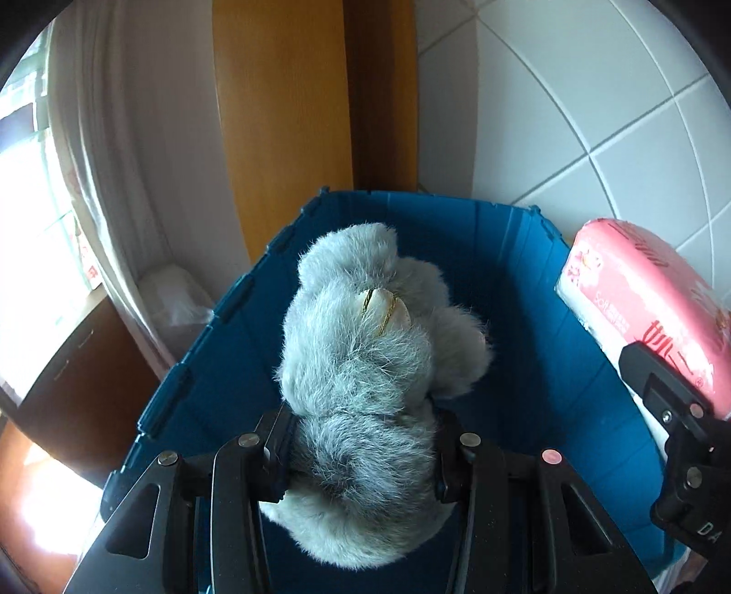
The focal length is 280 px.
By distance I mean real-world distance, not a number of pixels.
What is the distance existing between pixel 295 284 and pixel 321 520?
0.993 ft

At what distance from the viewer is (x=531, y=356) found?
1.208ft

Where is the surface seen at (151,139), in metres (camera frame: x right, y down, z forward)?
(-0.767, -0.637, 0.673)

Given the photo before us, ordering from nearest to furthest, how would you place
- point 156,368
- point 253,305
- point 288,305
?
1. point 253,305
2. point 288,305
3. point 156,368

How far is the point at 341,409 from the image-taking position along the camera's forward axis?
0.078m

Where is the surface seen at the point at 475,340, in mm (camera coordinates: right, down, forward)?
(42, 10, 98)

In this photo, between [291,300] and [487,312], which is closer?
[291,300]

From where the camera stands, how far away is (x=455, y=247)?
50.6 centimetres

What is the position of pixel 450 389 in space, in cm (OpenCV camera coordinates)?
(3.4, 2.8, 9.8)

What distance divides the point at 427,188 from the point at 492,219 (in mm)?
214

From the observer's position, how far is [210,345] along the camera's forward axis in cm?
20.3

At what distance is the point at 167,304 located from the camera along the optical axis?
2.667ft

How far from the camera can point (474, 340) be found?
9.7 centimetres

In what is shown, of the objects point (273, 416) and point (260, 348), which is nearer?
point (273, 416)

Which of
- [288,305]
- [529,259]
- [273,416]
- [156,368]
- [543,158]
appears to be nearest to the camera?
[273,416]

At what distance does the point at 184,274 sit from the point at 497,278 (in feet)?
3.309

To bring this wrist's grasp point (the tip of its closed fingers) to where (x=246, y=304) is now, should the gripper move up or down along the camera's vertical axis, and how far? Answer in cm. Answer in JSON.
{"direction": "up", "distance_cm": 4.2}

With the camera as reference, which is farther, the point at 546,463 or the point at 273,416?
the point at 273,416

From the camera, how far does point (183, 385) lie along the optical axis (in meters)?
0.172

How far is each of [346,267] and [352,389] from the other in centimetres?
4.5

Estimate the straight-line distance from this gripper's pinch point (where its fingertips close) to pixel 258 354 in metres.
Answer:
0.174

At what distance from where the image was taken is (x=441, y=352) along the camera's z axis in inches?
3.70

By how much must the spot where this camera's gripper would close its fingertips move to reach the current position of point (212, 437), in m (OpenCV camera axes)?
(-0.121, 0.068, 0.063)

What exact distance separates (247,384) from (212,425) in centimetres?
6.2

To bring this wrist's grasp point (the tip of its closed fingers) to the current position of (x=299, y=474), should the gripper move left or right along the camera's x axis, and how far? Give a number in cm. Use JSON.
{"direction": "left", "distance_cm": 1.8}

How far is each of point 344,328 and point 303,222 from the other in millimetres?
324

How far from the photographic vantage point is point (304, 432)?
0.264ft
